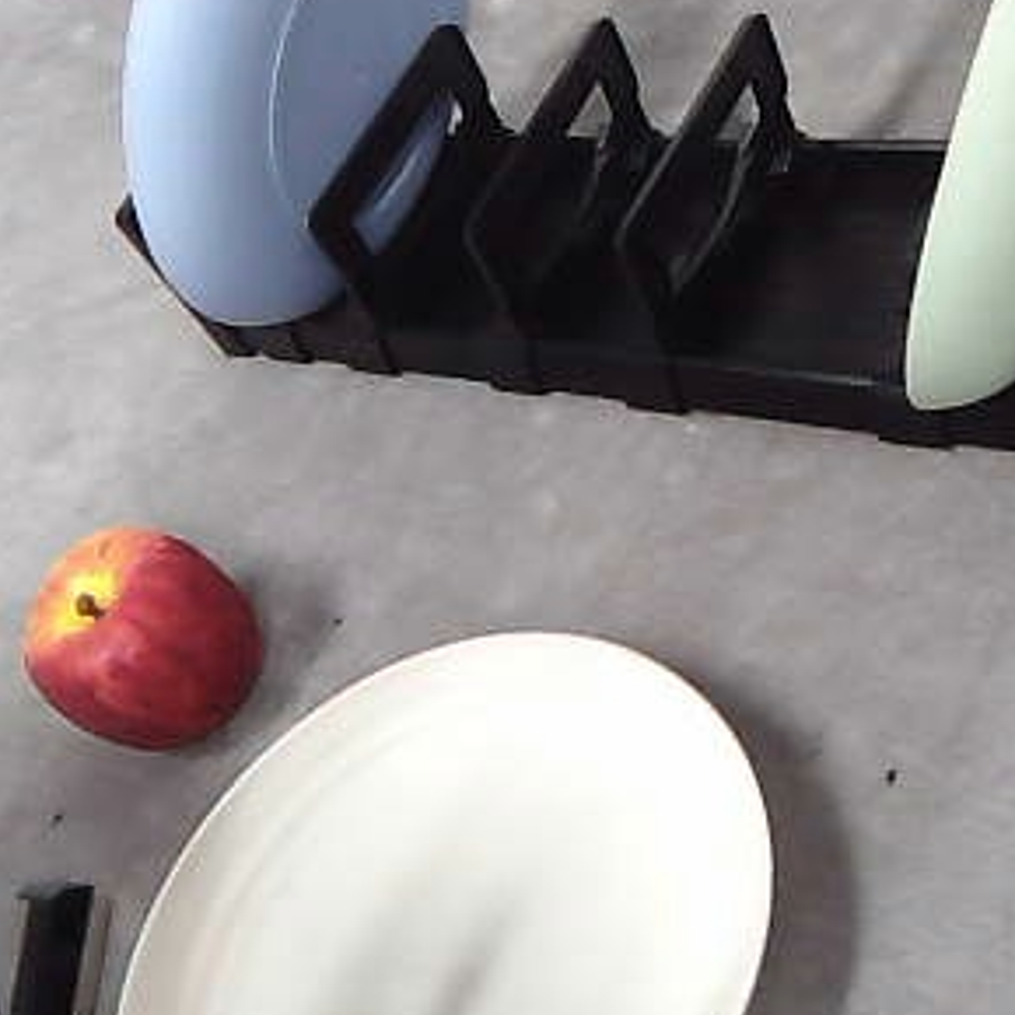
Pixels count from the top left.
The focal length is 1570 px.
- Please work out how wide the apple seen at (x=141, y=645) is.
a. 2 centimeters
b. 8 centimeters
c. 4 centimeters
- b
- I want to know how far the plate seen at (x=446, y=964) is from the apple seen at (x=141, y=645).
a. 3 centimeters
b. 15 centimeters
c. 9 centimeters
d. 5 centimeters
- b
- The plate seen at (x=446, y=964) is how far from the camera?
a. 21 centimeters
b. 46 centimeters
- b
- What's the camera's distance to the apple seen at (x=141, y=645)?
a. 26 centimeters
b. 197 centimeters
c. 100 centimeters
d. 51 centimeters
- d
